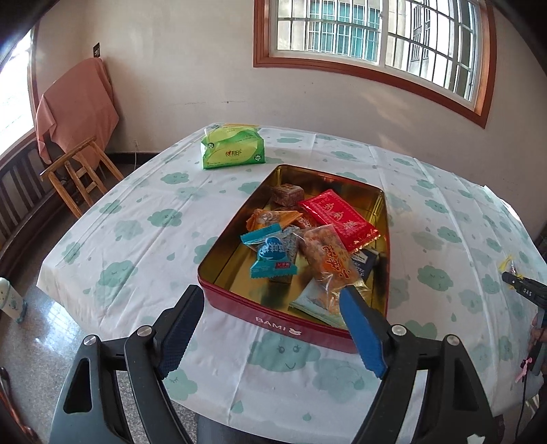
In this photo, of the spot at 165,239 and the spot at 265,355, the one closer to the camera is the spot at 265,355.
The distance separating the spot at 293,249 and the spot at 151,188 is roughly 0.329 metres.
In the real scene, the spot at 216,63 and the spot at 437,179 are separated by 1.419 metres, point to point.
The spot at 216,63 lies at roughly 1.037 metres from the camera.
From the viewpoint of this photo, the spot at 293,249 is 0.222 metres away.
